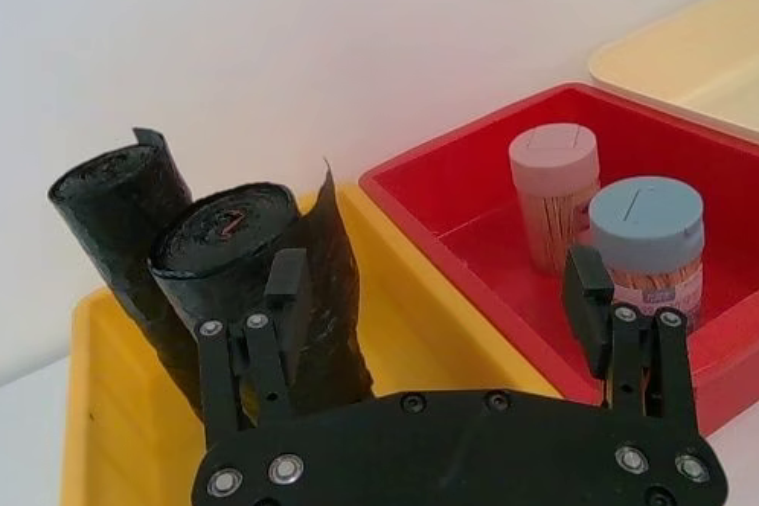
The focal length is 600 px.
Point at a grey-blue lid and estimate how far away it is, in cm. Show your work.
Position in the image: (646, 217)
Edge pixels: (592, 225), (703, 225)
Apparent span = 703 - 592 = 111 px
Real span ~ 4.8 cm
Depth = focal length * real span / apparent span = 600 * 4.8 / 111 = 25.9 cm
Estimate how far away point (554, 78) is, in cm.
52.0
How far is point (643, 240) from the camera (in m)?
0.26
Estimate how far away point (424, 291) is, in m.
0.31
